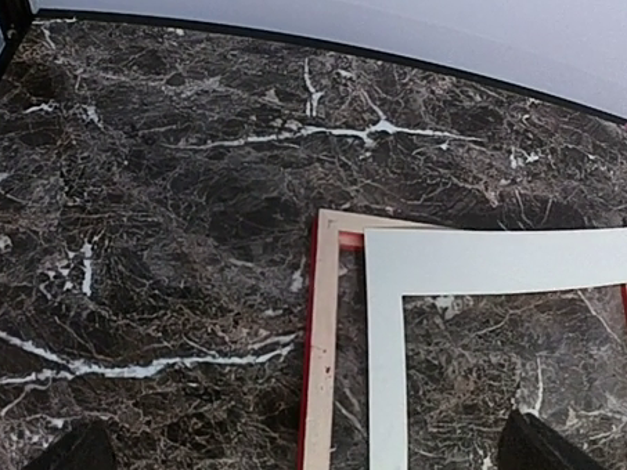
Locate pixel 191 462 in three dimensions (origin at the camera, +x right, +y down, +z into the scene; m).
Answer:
(-0.075, 0.144, 0.270)

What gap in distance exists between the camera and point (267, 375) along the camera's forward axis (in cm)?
30.4

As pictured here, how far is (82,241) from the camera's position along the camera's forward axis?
0.311 meters

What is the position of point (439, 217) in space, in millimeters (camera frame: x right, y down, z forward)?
(105, -14, 385)

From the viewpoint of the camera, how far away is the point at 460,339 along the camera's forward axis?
34.4 cm

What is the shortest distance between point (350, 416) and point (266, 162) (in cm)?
20.2

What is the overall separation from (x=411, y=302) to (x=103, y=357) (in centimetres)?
22.1

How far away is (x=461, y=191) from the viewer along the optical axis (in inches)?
15.81

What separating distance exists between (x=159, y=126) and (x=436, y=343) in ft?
0.899

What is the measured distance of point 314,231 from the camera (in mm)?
344

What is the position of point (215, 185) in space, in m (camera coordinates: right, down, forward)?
(-0.074, -0.037, 0.352)

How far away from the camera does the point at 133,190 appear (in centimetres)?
33.6

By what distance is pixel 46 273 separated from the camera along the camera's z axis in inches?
11.63

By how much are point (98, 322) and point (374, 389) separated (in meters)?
0.191

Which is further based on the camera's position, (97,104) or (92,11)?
(92,11)

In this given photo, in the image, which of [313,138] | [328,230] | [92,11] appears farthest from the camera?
[92,11]

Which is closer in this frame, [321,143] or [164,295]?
[164,295]

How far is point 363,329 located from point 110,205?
20.4 cm

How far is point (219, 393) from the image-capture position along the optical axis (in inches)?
11.49

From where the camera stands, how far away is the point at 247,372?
0.301 metres

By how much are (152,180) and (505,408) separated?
1.048 feet

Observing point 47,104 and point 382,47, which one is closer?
point 47,104

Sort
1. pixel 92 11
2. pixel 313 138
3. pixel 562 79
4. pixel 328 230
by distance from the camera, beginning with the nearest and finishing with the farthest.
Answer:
1. pixel 328 230
2. pixel 313 138
3. pixel 92 11
4. pixel 562 79
